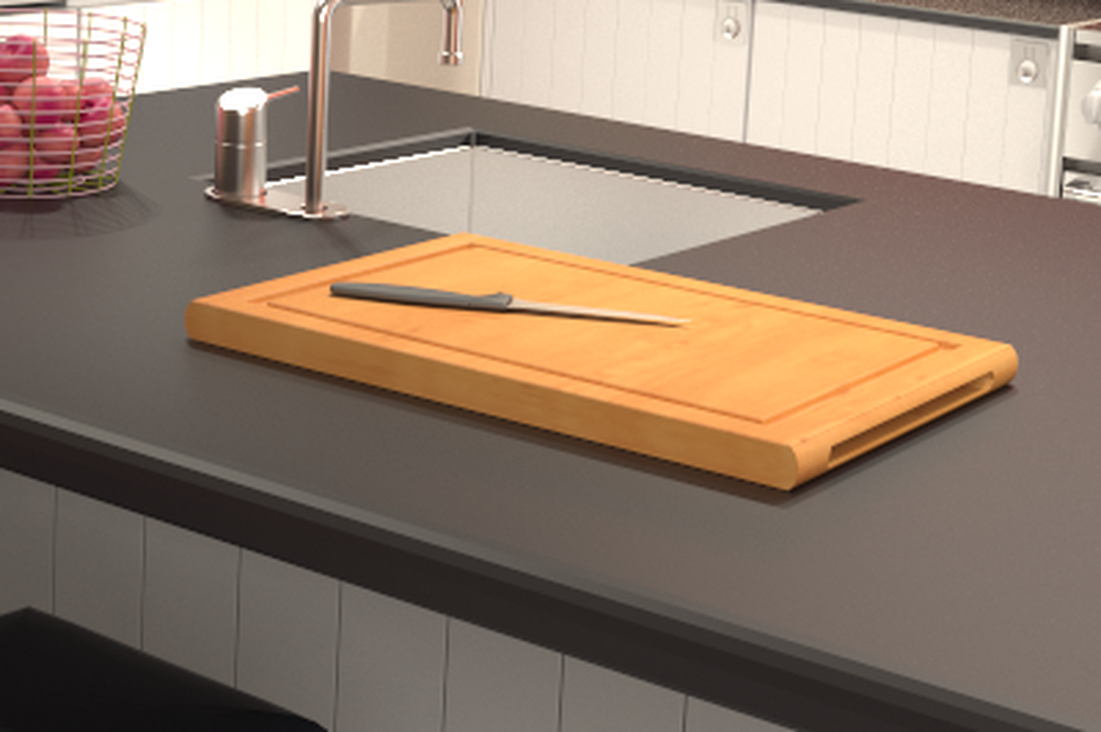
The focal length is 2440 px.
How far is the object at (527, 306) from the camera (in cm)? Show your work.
Edge pixels: (332, 290), (678, 317)
Actual size ≈ 28.7 cm
Size in pixels = √((678 − 332)² + (317 − 290)²) = 347 px
Depth = focal length × actual size ÷ size in pixels = 2440 × 28.7 ÷ 347 = 201.8 cm
